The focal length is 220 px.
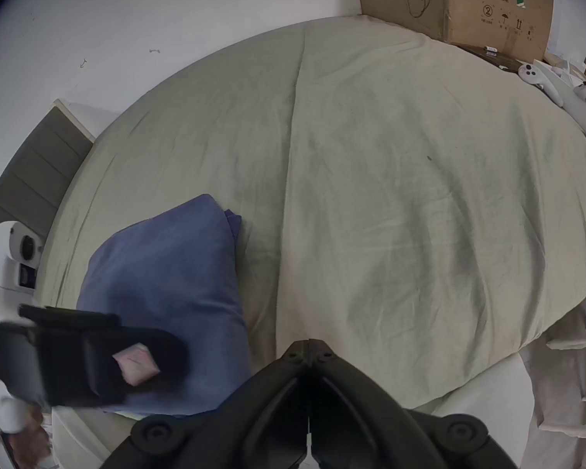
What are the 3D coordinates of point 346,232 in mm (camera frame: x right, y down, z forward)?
(40, -1, 161)

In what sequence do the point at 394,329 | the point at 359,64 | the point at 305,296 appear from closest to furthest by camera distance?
the point at 394,329, the point at 305,296, the point at 359,64

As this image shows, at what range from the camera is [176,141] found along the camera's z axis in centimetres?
31.7

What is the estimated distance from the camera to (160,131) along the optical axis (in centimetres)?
37.2

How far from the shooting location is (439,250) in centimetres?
13.5

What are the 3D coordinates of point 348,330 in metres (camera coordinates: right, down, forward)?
(0.036, 0.061, 0.129)

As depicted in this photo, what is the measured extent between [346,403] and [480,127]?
0.30 m

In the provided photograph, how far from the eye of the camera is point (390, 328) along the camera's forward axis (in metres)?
0.12

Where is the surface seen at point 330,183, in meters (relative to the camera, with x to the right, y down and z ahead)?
(0.032, -0.045, 0.186)

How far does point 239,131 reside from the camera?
266 mm

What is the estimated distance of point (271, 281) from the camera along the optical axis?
0.524 ft

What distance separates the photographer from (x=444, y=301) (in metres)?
0.12

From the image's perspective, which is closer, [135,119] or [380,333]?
[380,333]

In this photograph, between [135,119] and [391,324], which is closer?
[391,324]

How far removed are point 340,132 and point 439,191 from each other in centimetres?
11.8

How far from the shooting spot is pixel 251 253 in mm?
175

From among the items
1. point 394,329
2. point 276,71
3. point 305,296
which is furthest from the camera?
point 276,71

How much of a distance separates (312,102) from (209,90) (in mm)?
294

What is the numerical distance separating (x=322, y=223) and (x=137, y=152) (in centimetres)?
43.0

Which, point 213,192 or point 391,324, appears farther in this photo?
point 213,192

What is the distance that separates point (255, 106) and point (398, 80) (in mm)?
215

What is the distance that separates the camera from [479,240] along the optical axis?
12.8 cm

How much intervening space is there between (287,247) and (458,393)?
0.551 ft
